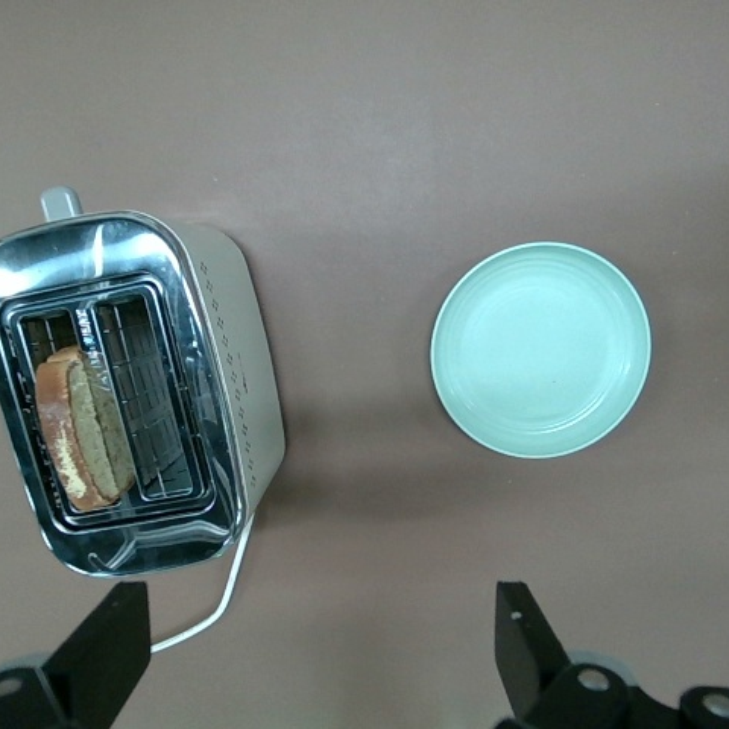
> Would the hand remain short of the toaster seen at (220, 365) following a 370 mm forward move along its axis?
no
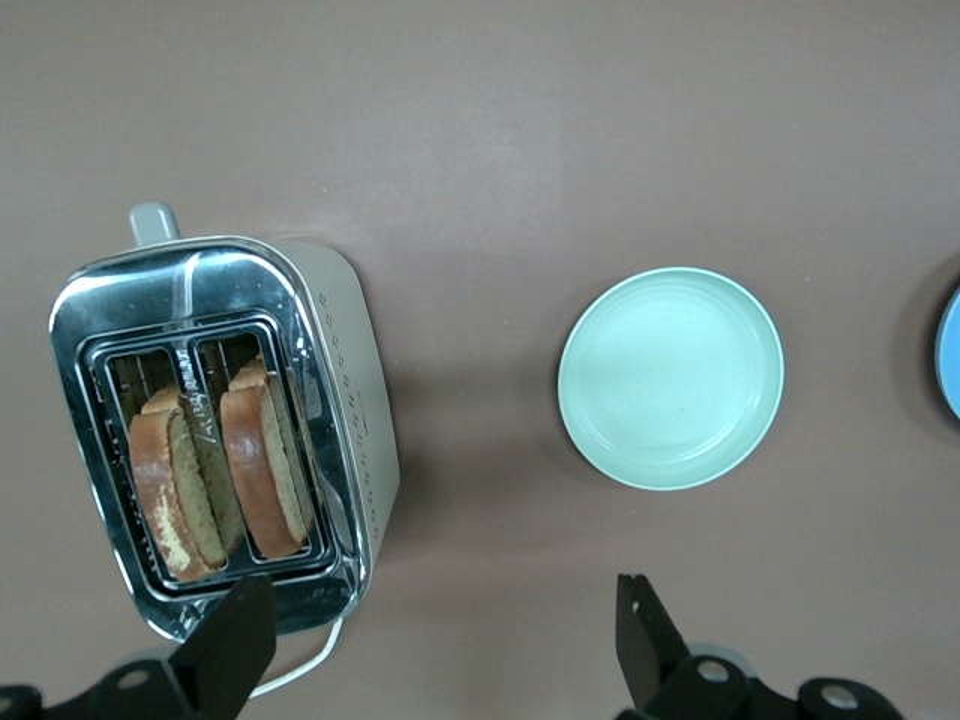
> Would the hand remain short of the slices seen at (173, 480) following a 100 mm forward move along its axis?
yes
